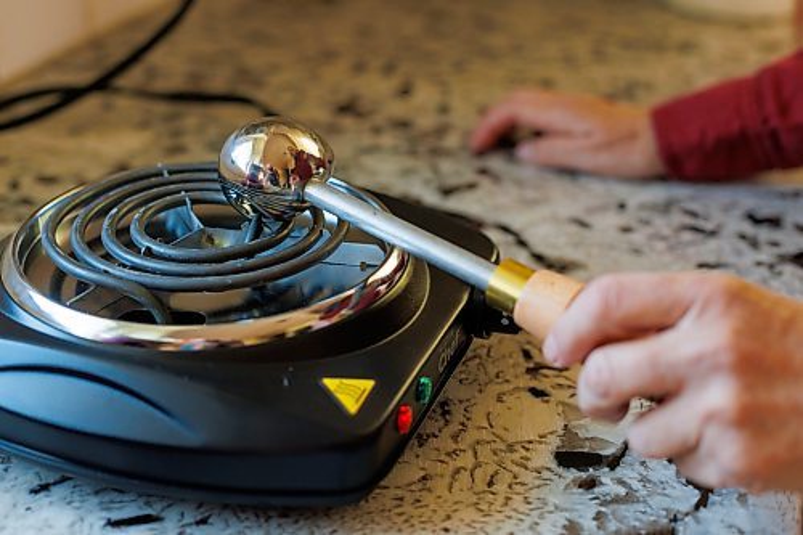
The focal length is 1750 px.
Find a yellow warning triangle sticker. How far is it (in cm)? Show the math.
Position in the image: (349, 392)
Opposite edges: (322, 383), (366, 397)
Span in pixels = sqrt((366 - 322)**2 + (397 - 383)**2) = 46 px
Actual span ~ 2.0 cm
Depth = focal length * actual span / span in pixels = 1750 * 2.0 / 46 = 76.1 cm
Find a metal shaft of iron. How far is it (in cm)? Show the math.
Position in the image: (402, 235)
Opposite edges: (305, 188), (490, 278)
Span in pixels = sqrt((490 - 305)**2 + (278 - 188)**2) = 206 px
Actual span ~ 9.2 cm
Depth = focal length * actual span / span in pixels = 1750 * 9.2 / 206 = 78.2 cm
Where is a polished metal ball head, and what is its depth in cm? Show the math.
Position in the image: (272, 166)
Opposite edges: (222, 188), (328, 143)
Span in pixels = sqrt((328 - 222)**2 + (188 - 143)**2) = 115 px
Actual span ~ 5.5 cm
Depth = focal length * actual span / span in pixels = 1750 * 5.5 / 115 = 83.7 cm
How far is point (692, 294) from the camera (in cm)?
71.4
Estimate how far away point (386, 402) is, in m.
0.755
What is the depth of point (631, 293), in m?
0.720
